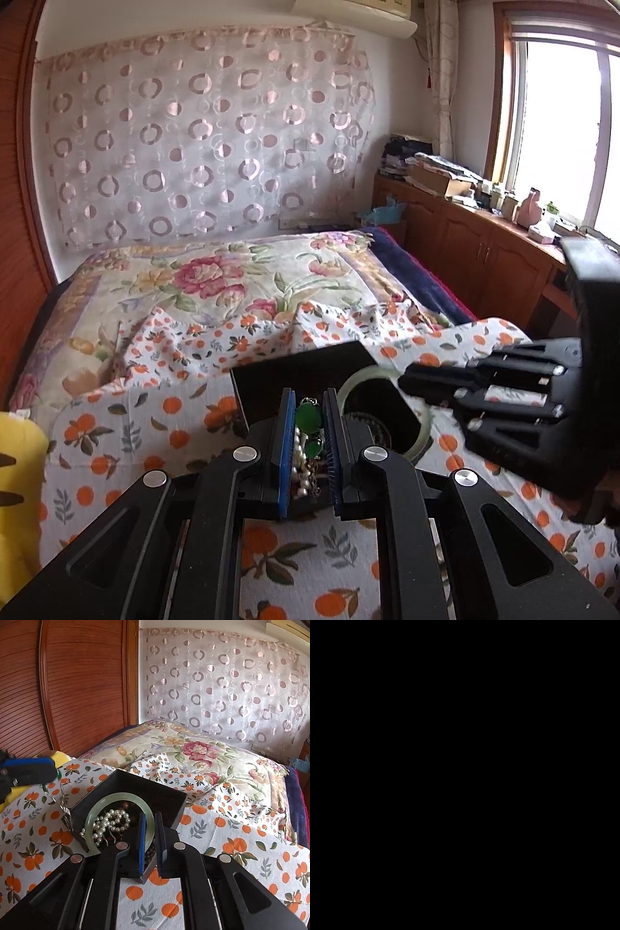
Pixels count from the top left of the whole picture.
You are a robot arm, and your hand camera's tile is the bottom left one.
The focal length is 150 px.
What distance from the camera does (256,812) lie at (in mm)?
534

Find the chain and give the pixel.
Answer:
[63, 804]

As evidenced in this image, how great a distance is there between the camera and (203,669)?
4.678 ft

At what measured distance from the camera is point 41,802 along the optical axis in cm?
24.7

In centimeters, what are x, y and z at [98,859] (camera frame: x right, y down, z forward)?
(-2.9, 4.4, 6.3)

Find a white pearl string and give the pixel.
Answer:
(108, 823)

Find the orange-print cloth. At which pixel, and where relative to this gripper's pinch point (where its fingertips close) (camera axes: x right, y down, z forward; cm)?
(234, 834), offset (13.6, 5.5, 7.4)

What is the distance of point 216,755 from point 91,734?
91.3cm

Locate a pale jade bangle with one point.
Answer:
(124, 797)

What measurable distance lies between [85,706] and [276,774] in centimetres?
145.3

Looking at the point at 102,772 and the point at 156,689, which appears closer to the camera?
the point at 102,772

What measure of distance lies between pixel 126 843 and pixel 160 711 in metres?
2.21

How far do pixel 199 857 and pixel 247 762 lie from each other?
1.07 m

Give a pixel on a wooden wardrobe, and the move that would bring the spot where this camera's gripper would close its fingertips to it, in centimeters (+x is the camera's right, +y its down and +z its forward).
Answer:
(55,691), offset (-55.9, -53.0, 47.3)

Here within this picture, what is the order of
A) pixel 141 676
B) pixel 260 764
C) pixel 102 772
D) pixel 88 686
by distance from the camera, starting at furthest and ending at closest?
pixel 141 676, pixel 260 764, pixel 88 686, pixel 102 772

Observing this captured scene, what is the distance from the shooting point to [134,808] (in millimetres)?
225

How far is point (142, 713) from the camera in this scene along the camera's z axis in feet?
7.19

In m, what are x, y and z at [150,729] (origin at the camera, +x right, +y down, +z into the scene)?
(-0.036, -0.393, 1.217)

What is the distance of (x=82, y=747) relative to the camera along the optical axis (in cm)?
94.3

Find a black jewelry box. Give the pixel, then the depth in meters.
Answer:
[170,801], 0.213 meters

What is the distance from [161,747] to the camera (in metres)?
1.02

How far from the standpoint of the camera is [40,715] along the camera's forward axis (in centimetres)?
60.1

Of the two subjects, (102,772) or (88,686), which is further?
(88,686)
